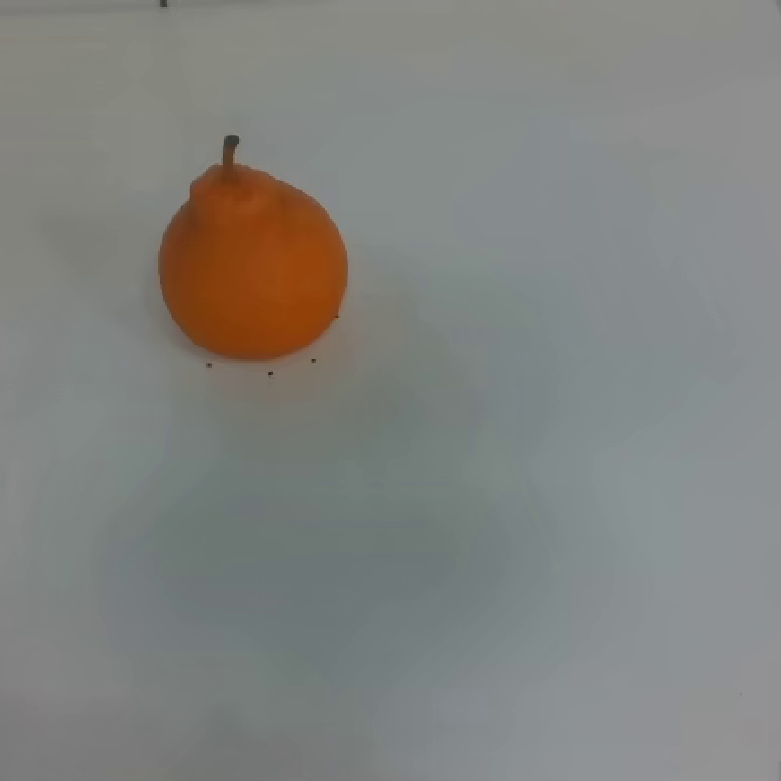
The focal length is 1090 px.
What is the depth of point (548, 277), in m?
0.54
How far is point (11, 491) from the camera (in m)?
0.46
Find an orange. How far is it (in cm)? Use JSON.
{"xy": [252, 263], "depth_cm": 46.5}
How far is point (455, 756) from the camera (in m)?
0.38
